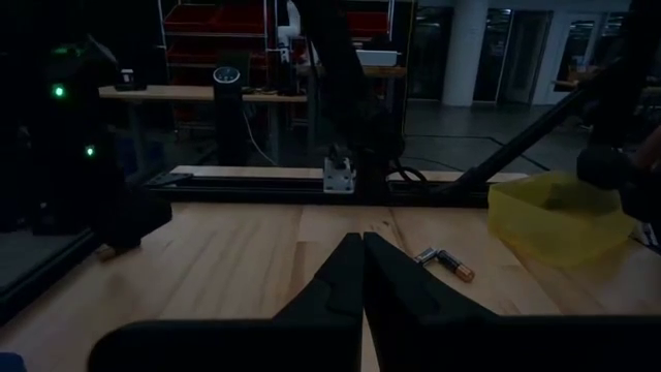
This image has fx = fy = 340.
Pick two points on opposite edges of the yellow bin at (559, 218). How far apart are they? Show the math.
True span ≈ 17.7 cm
Edge pixels: (489, 192), (621, 242)
Apparent span = sqrt((621 - 489)^2 + (242 - 192)^2) = 141 px
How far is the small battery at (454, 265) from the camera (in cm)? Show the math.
True span ≈ 4.8 cm
Edge pixels: (438, 253), (472, 279)
Apparent span = sqrt((472 - 438)^2 + (279 - 253)^2) = 43 px
Distance from the camera = focal length * true span / apparent span = 340 * 4.8 / 43 = 38.0 cm
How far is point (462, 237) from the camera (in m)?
0.456
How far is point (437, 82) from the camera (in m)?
5.066
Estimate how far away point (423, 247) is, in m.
0.428
